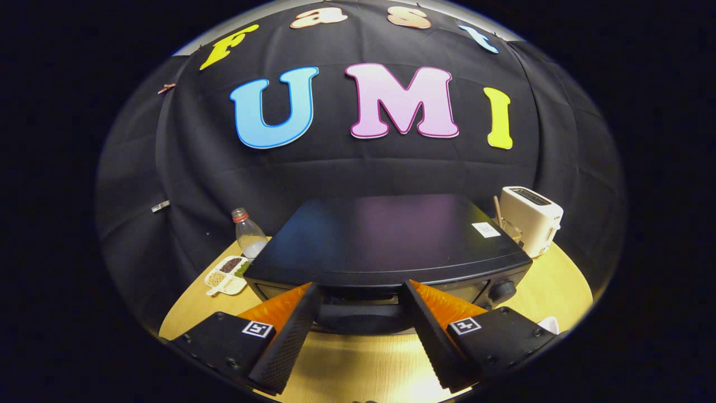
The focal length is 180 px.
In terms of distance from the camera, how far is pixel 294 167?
516mm

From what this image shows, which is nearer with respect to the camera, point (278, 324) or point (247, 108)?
point (278, 324)

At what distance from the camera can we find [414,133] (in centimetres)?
49.6

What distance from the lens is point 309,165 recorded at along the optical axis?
0.517 m

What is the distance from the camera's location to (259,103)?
42.3cm

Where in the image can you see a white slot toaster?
(531, 219)

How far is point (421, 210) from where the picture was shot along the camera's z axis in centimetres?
26.4

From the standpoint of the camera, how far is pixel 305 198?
1.829 ft

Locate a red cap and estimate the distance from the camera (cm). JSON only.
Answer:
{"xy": [240, 216], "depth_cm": 26.9}

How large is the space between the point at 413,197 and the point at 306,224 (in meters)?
0.186

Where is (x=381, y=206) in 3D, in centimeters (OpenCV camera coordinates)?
(2.8, -0.5, 28.8)

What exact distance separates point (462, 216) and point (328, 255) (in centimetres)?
18.9

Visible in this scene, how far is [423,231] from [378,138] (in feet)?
1.286

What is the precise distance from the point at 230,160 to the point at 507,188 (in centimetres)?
89.3

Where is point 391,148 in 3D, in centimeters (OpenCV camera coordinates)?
(8.4, -20.6, 51.1)

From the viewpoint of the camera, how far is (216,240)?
59.6 centimetres

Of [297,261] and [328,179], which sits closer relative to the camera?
[297,261]

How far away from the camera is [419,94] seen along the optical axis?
0.443 m

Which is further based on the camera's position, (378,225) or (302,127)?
(302,127)
